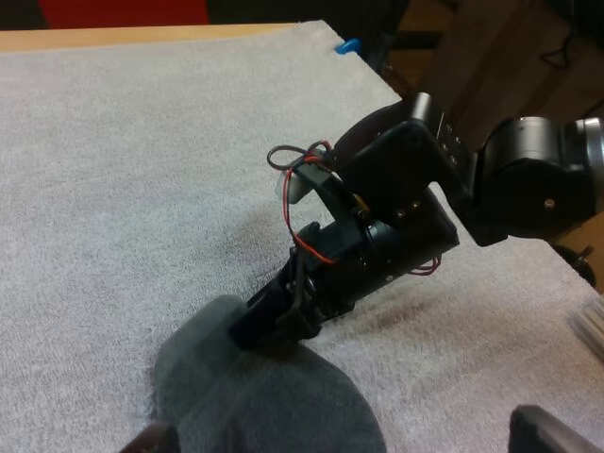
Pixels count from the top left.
The surface at (244, 157) from the surface at (447, 161), distance? 27.7 centimeters.
Is the surface at (36, 221) in excess of 20 centimeters from the lens? Yes or no? Yes.
Which one is more in the foreground, the surface at (185, 378) or the surface at (447, 161)? The surface at (447, 161).
